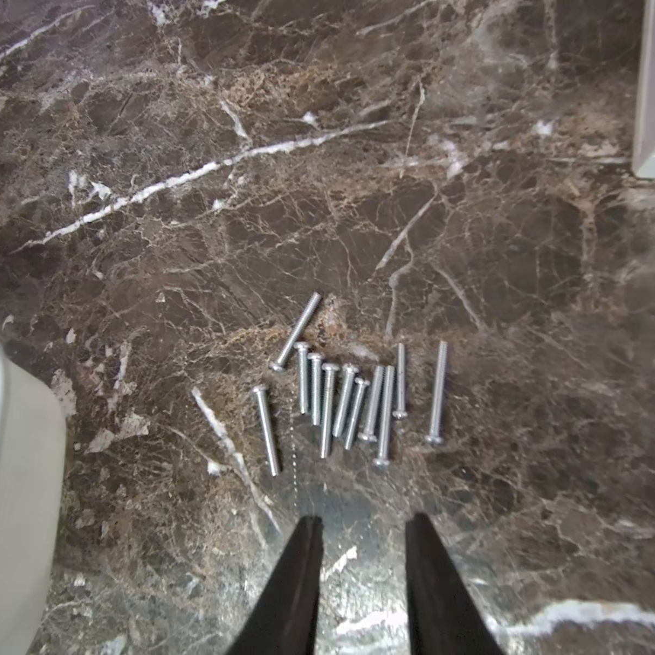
Seen from the gripper's frame, the fingertips reach the screw at (x=315, y=296) by moving 23 millimeters to the left, 16 millimeters up and 116 millimeters forward.
